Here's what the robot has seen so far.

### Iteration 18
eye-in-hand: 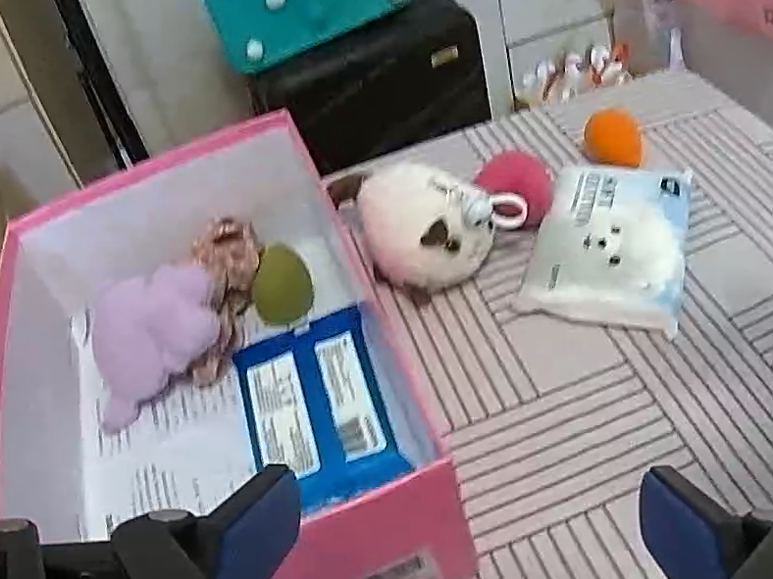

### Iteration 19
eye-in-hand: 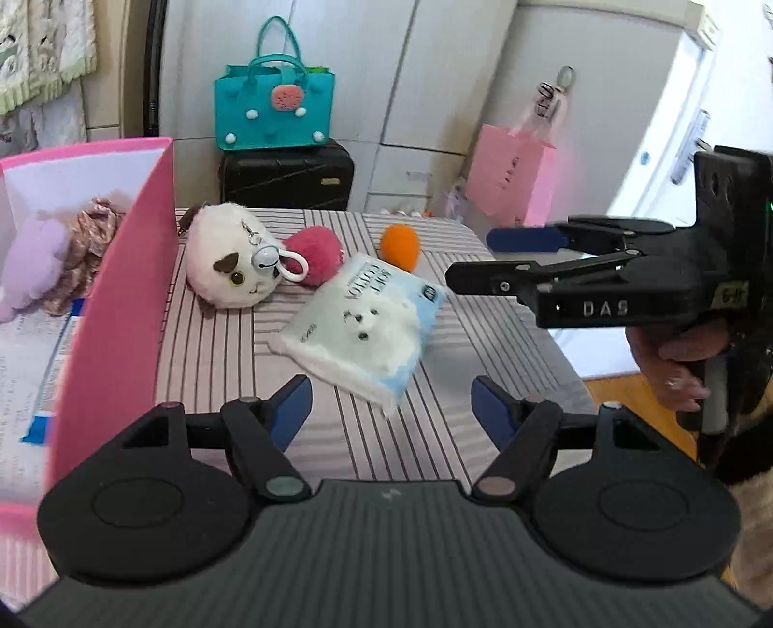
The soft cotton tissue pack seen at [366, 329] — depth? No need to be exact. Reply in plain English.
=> 250 mm from the camera.
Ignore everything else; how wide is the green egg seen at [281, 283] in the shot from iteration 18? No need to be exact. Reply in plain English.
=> About 37 mm, judging by the image.
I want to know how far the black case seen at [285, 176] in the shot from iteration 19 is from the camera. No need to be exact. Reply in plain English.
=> I'd estimate 806 mm.
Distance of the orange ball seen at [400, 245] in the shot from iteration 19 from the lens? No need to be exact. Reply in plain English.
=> I'd say 333 mm.
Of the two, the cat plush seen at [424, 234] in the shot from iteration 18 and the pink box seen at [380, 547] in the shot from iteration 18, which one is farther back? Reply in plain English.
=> The cat plush is the more distant one.
